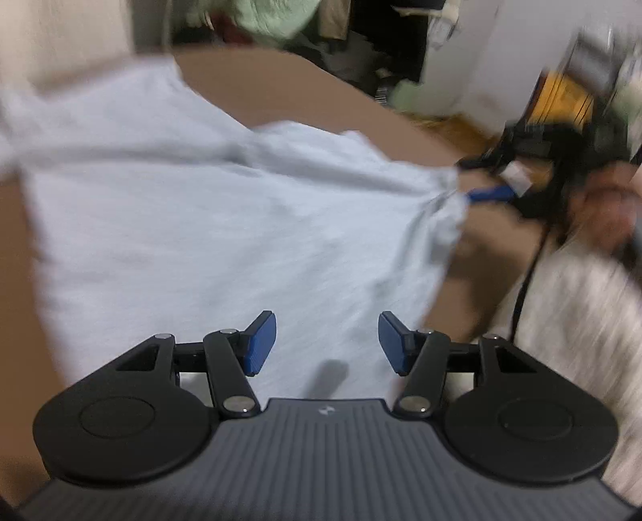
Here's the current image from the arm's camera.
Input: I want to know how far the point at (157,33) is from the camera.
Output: 27.6 inches
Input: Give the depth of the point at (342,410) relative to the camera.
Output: 2.4 inches
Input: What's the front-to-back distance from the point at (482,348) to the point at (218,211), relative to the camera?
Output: 5.9 inches
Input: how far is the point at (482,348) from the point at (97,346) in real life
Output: 8.1 inches
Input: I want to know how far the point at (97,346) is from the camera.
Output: 5.6 inches
